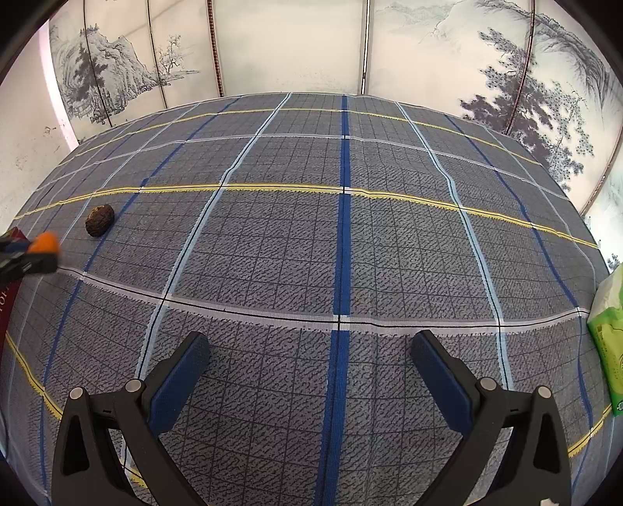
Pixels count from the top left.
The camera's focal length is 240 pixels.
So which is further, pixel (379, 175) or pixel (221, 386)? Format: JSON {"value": "pixel (379, 175)"}
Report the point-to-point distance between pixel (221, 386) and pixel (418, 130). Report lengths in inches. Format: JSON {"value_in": 14.7}
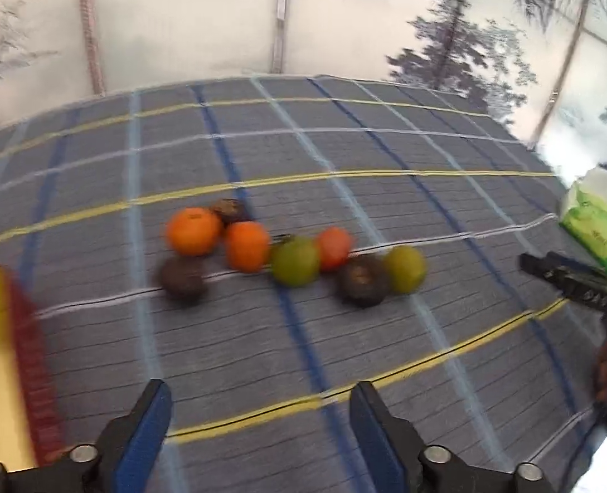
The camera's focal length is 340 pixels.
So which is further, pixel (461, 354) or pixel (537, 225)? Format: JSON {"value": "pixel (537, 225)"}
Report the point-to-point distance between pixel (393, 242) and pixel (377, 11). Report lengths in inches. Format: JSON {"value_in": 32.6}
